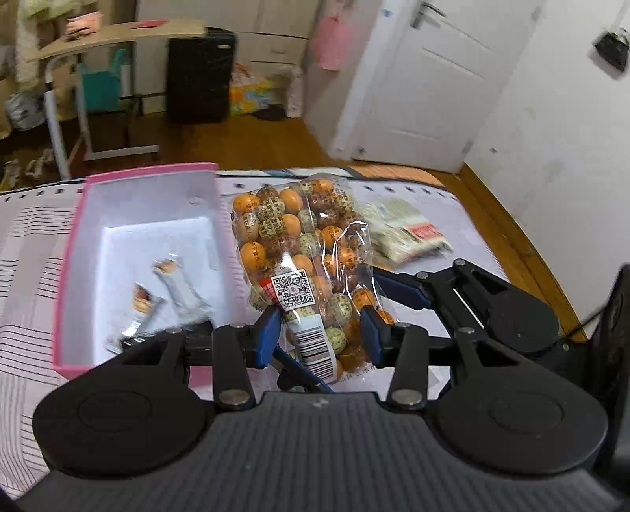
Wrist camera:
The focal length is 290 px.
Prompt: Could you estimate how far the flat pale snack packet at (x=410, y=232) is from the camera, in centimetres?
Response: 48.2 cm.

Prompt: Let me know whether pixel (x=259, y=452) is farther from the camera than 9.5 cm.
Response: No.

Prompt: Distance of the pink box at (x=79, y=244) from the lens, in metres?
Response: 0.277 m.

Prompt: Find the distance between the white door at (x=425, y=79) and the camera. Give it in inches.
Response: 48.3 in.

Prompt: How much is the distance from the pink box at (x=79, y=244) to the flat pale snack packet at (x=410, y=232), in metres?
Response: 0.498 m.

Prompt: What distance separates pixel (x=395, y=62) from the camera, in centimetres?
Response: 113.3 cm.

